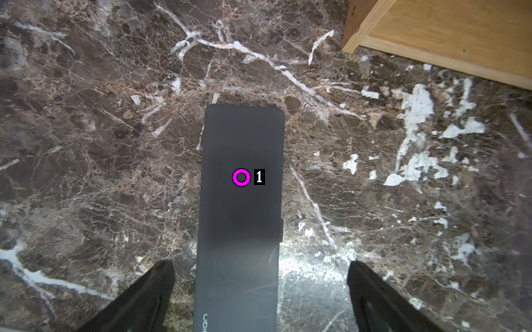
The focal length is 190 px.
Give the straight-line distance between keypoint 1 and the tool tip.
7.2 cm in a straight line.
